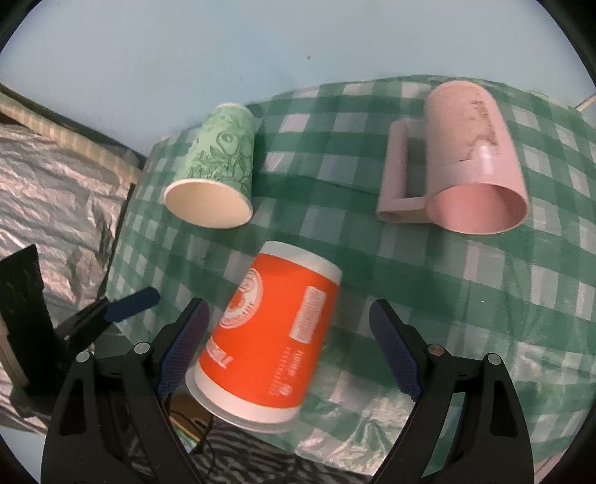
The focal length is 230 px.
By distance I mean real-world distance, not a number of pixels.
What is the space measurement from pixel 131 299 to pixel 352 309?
18.7 cm

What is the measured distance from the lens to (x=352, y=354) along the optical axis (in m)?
0.148

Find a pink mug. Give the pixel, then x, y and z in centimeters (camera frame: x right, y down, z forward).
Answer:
(473, 156), at (9.1, -4.3, 8.1)

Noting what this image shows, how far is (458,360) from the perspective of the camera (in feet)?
0.199

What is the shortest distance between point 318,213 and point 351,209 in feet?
0.094

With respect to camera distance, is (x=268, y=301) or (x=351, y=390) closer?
(x=268, y=301)

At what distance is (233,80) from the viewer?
0.830 ft

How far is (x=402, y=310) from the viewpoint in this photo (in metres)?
0.142

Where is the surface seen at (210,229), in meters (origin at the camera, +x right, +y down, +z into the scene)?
(-0.090, -0.015, 0.250)

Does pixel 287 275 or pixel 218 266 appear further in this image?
pixel 218 266

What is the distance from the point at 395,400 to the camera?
12.3cm

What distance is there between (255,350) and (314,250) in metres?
0.101

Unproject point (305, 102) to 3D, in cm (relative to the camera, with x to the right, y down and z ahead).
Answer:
(1.9, -17.1, 24.3)

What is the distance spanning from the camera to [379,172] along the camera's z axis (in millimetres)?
178

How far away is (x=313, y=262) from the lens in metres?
0.126

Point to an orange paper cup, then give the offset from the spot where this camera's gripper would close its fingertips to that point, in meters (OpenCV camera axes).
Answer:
(272, 335), offset (-0.010, 0.010, -0.021)

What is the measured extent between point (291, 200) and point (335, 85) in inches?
6.46

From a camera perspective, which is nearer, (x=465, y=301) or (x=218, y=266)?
(x=465, y=301)

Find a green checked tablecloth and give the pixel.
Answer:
[484, 298]

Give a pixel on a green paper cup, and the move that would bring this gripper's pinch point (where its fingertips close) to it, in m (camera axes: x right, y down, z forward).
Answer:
[220,171], offset (-0.057, -0.094, 0.044)

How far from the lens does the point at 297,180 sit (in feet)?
0.701
